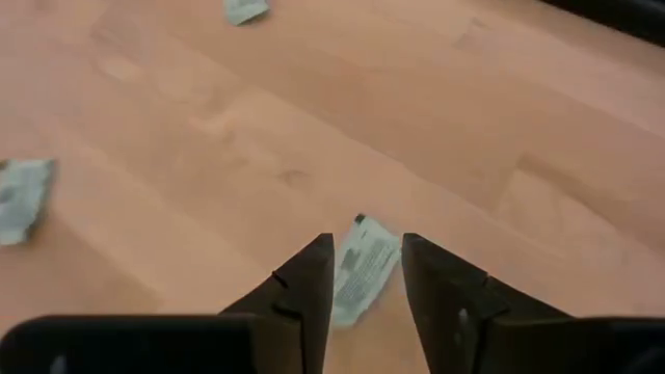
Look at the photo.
From the end effector fingertips to the sachet near (366, 266) it is 7.9 cm.
